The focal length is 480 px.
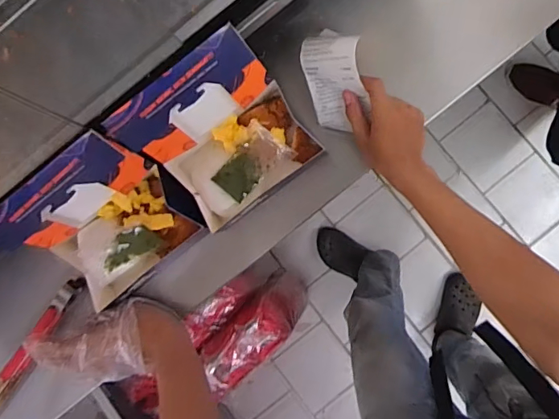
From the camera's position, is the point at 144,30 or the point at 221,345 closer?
the point at 144,30

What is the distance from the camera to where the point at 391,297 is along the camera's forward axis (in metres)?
1.09

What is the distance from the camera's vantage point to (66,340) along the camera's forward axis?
672mm

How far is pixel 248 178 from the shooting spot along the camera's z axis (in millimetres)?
622

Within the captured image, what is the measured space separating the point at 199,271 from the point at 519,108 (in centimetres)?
115.7

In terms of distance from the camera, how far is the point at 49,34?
1.885ft

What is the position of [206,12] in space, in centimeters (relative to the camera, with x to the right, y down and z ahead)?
(-8.0, -21.9, 51.6)

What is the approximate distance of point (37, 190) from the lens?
22.16 inches

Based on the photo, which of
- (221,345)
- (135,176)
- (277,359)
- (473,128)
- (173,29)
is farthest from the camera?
(277,359)

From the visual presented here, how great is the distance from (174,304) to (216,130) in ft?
0.82

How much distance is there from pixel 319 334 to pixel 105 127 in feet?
3.90

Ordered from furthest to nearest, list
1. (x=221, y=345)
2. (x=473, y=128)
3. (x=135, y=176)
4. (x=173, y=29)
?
(x=473, y=128), (x=221, y=345), (x=135, y=176), (x=173, y=29)

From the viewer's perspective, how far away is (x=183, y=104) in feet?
1.80

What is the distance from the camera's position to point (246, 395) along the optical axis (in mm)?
1668

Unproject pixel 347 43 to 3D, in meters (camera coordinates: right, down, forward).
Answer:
(0.081, -0.199, 0.548)

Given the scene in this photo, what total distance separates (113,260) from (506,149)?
1202 millimetres

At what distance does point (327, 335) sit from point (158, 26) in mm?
1240

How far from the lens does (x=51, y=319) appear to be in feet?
2.35

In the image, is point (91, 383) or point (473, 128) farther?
point (473, 128)

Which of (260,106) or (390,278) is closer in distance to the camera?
(260,106)

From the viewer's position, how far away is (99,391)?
4.017 ft

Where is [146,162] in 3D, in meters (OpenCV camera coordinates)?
(-0.167, -0.063, 0.623)

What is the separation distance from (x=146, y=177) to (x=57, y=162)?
0.461 feet
